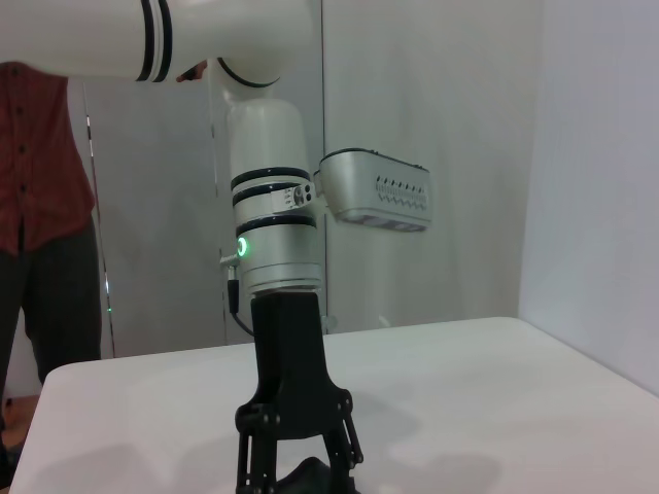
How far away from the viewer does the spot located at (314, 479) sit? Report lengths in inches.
Depth: 17.7 inches.
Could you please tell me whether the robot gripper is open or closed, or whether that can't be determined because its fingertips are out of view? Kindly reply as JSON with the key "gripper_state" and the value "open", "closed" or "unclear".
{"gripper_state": "unclear"}
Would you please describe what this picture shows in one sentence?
A white robot arm with a black gripper hangs down over a white table, with a person in a reddish shirt and dark trousers partly visible on the left.
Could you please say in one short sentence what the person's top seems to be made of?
It seems to be made of fabric.
